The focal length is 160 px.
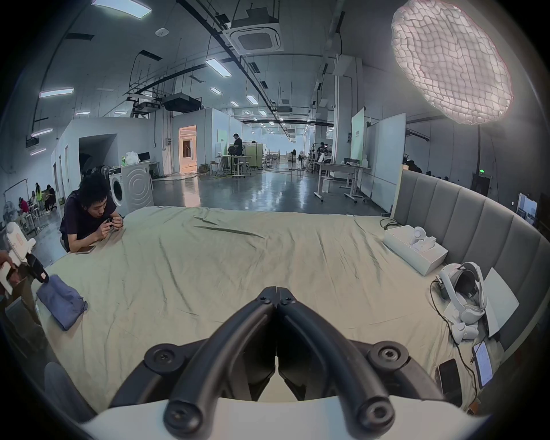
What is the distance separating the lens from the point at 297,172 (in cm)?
644.0

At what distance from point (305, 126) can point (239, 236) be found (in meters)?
6.96

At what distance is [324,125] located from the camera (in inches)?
239.28

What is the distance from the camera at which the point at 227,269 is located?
499mm

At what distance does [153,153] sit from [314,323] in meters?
8.26

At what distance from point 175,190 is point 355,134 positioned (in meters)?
5.02

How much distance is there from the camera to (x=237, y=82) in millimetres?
5148

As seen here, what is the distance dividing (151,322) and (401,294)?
27.91 inches

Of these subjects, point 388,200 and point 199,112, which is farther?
point 199,112

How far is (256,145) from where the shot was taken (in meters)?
6.25

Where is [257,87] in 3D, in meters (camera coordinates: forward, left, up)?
(5.021, 0.694, 5.239)

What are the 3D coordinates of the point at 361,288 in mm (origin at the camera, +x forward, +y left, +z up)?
(423, -265, -208)

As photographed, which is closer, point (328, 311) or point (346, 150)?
point (328, 311)

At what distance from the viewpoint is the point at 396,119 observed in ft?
6.25

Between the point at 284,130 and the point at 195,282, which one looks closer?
the point at 195,282

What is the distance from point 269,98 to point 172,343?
8.46 meters

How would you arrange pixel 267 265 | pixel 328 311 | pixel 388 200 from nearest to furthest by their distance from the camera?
pixel 328 311 < pixel 267 265 < pixel 388 200

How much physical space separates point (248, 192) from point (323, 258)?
3269 mm

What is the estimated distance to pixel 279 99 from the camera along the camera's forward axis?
246.60 inches

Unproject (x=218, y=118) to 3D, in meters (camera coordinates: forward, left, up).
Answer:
(6.097, 2.495, 4.535)

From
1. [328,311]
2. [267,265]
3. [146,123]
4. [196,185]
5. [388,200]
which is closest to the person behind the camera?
[328,311]

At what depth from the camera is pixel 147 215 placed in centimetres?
90.4

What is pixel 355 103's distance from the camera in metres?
4.40
